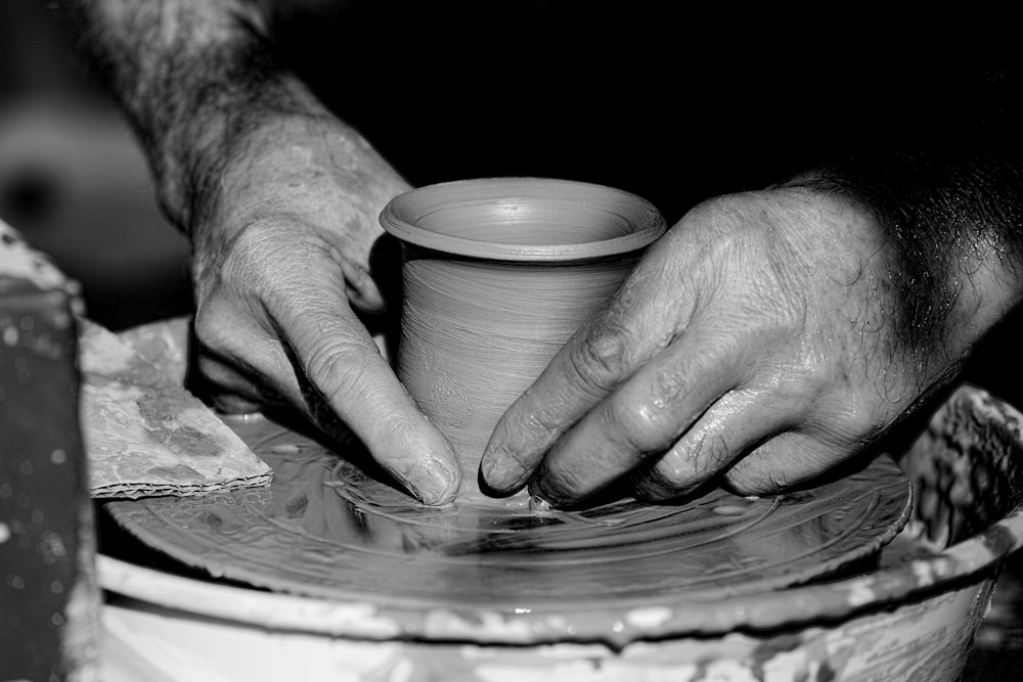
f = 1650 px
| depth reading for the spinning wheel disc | 55 centimeters. |
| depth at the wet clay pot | 56 centimeters. |
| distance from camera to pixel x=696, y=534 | 55 centimeters. |
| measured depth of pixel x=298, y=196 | 68 centimeters. |
